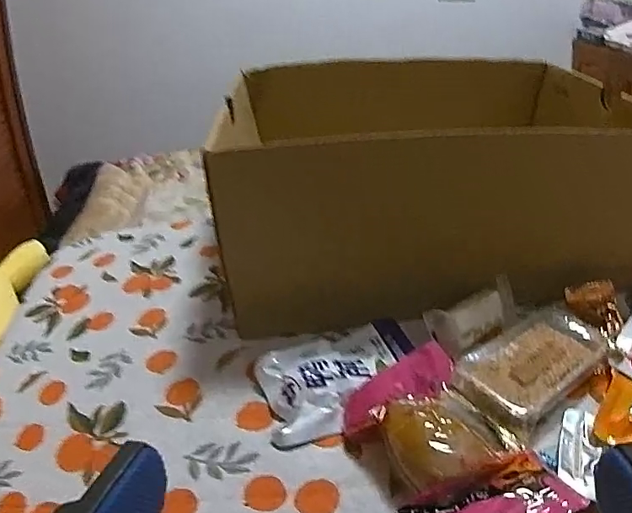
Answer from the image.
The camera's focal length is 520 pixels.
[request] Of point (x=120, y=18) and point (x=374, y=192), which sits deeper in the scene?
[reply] point (x=120, y=18)
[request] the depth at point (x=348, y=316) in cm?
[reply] 31.2
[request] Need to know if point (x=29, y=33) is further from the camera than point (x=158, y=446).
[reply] yes
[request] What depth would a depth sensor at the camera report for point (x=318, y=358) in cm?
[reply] 26.9
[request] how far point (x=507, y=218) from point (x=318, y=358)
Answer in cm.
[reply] 13.2
